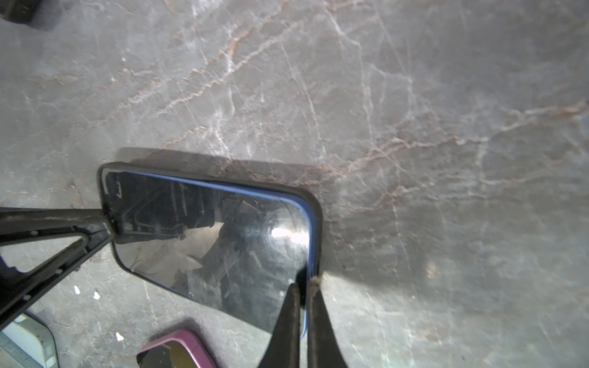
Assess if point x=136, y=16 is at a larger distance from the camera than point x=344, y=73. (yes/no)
yes
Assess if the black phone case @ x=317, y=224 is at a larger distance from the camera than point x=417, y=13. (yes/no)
yes
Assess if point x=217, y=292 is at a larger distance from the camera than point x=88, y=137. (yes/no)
no
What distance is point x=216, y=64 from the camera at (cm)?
roughly 10.7 cm
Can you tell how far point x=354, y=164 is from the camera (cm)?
roughly 9.4 cm
